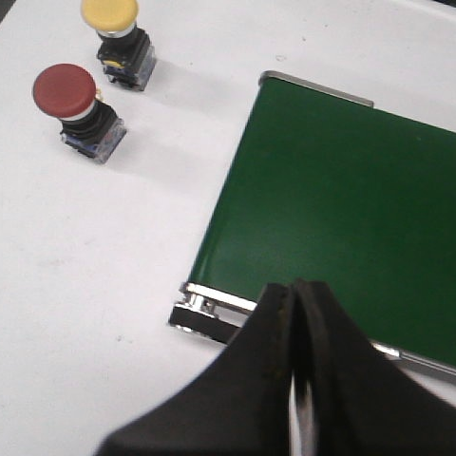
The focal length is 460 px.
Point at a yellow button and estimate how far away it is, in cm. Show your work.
Pixel: (104, 14)
Opposite edges: (83, 16), (136, 16)
Size in the image = 136 − 83 = 53 px
Actual size ≈ 3.5 cm
Depth = focal length × actual size ÷ size in the image = 460 × 3.5 ÷ 53 = 30.4 cm
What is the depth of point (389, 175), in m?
0.304
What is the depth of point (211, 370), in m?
0.076
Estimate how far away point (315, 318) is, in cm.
9.6
